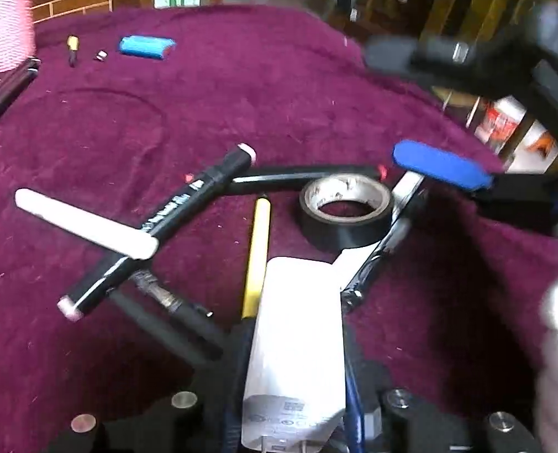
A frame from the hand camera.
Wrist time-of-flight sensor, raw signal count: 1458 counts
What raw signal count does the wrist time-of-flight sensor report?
1458 counts
Camera distance of the maroon cloth at pixel [195, 106]? Measure in mm.
295
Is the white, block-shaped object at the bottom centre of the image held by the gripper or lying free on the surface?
It appears held by the gripper.
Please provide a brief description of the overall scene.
A surface covered with dark maroon fabric holds a scattered assortment of items, including pen-like or marker-like objects and a roll of tape. A white, block-shaped object appears in the foreground among dark gripper parts, and a small blue item lies towards the far edge. Blurred dark shapes and a blue piece intrude from the right side of the view.
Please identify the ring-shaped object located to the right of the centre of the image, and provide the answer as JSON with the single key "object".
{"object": "roll of black tape"}
